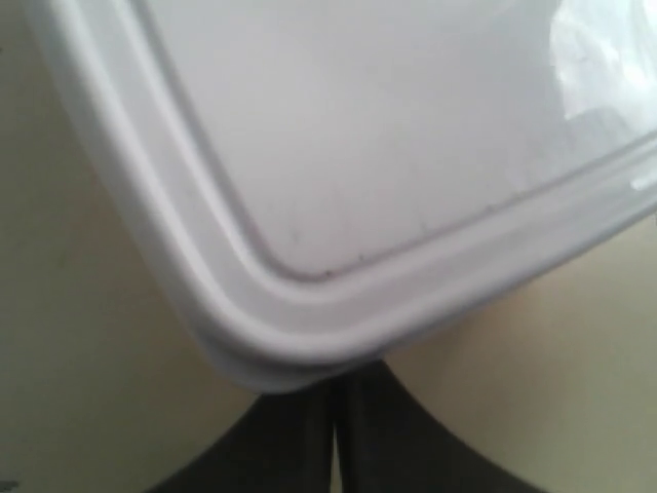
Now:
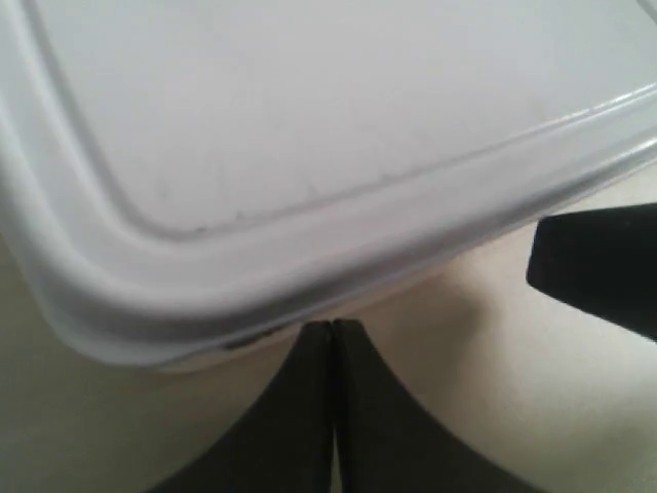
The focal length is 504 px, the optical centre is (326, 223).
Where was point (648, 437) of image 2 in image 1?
out of view
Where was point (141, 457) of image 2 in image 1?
out of view
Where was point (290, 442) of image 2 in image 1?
on the gripper
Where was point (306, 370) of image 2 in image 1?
on the gripper
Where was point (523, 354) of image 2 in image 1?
out of view
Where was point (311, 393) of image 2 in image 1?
on the gripper
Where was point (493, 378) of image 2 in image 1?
out of view
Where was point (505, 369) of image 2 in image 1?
out of view
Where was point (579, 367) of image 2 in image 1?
out of view
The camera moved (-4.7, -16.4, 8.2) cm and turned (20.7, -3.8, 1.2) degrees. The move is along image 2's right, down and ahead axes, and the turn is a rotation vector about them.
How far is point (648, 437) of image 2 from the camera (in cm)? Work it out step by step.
Match in image 1: out of view, so can't triangulate
Depth by eye ≈ 15.6 cm
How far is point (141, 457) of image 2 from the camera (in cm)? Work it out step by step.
Match in image 1: out of view, so can't triangulate
Depth by eye ≈ 11.9 cm
